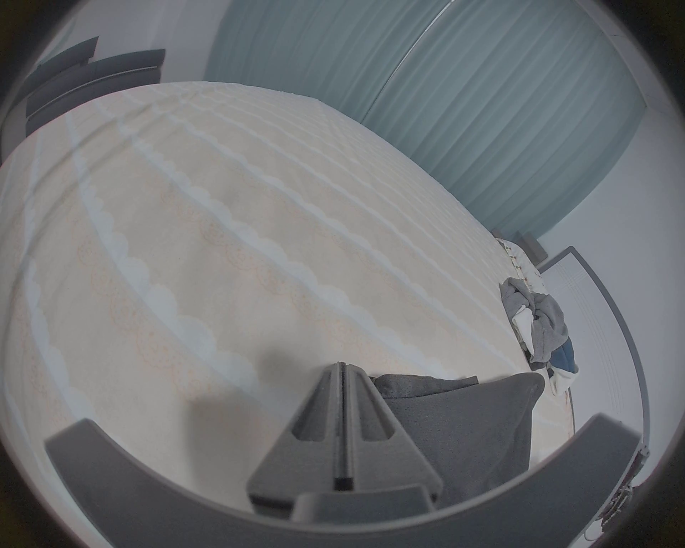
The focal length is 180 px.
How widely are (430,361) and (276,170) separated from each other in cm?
26.0

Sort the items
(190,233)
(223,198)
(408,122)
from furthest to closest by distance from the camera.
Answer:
(408,122) → (223,198) → (190,233)

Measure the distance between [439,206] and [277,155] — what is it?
0.499 m

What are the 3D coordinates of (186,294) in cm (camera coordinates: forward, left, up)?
(8.7, 8.9, -1.2)

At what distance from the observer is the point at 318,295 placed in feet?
0.435

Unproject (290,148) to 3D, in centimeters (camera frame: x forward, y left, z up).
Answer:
(24.6, 7.8, 19.3)

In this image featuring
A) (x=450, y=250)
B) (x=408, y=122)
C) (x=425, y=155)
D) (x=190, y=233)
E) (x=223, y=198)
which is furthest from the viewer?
(x=425, y=155)

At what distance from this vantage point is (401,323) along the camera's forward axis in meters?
0.157

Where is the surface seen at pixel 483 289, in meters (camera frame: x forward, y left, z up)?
(0.323, -0.295, -0.031)

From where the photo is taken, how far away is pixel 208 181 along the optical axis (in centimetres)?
13.8

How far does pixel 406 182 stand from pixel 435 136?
939mm

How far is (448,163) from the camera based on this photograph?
3.460 ft

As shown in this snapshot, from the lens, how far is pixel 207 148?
0.526 feet

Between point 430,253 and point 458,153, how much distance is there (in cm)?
125.2

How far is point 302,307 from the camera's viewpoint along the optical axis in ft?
0.400

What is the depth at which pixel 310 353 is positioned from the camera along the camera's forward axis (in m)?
0.108

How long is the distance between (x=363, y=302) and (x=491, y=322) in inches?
10.76

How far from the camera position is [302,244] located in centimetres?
15.2

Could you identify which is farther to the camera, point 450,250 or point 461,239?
point 461,239

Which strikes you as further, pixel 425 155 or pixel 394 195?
pixel 425 155

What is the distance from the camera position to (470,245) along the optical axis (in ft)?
1.486

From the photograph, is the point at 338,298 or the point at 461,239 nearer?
the point at 338,298

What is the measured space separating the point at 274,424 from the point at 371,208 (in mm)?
255
